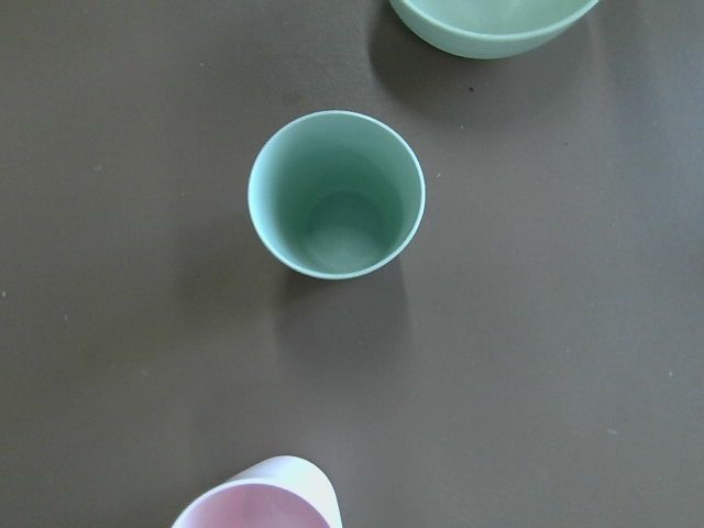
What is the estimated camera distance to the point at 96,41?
1.067ft

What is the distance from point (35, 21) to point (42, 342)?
8.17 inches

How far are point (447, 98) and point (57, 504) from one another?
32.8cm

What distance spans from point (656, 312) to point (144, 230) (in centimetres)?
30.3

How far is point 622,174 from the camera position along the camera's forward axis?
301mm

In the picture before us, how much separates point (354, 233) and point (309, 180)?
0.139ft

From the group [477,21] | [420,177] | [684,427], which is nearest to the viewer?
[420,177]

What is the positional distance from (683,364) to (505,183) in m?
0.14

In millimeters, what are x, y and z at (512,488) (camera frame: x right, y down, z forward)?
(87, 124, 279)

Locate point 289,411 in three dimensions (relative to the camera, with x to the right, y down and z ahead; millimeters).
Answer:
(-36, 85, 289)

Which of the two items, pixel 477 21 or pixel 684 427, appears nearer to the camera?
pixel 684 427

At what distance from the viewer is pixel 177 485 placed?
0.28 metres

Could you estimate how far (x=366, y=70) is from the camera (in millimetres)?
316

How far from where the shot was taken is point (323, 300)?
29.7cm

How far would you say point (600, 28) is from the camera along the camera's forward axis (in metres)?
0.32

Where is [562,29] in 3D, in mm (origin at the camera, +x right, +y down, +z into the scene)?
(106, -118, 257)

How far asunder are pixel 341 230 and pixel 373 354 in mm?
75

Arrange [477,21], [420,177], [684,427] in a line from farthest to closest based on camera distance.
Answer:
1. [477,21]
2. [684,427]
3. [420,177]

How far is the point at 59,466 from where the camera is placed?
289 millimetres

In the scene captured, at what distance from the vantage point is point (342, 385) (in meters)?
0.29

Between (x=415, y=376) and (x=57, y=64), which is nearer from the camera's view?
(x=415, y=376)

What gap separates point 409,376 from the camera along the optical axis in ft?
0.95

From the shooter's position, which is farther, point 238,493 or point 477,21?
point 477,21
